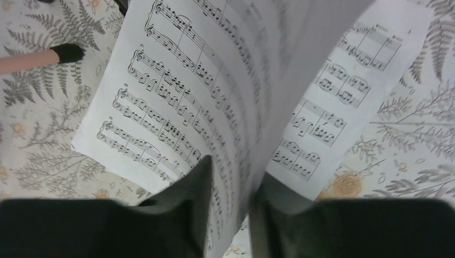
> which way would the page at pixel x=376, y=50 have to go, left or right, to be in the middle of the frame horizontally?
Left.
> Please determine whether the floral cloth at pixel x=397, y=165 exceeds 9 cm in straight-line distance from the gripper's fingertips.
Yep.
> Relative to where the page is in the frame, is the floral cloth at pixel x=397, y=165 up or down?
Down.
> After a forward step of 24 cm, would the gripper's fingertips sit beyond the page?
Yep.
